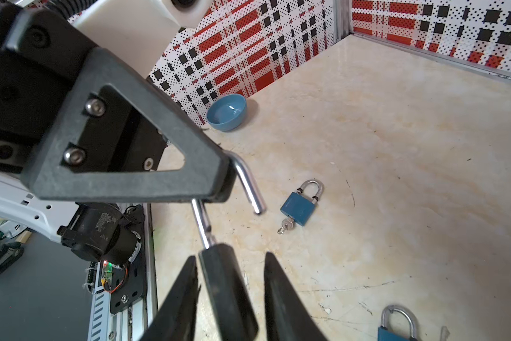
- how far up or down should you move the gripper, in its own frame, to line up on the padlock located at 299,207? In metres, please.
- Go 0.161 m down.
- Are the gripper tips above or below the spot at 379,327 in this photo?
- In the photo, the gripper tips are above the spot at 379,327.
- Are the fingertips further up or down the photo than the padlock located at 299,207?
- The fingertips are further down in the photo.
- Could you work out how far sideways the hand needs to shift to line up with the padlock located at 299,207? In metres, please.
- 0.123 m right, more or less.
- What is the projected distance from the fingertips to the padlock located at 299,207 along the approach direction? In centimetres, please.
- 21.8 cm in the pointing direction.
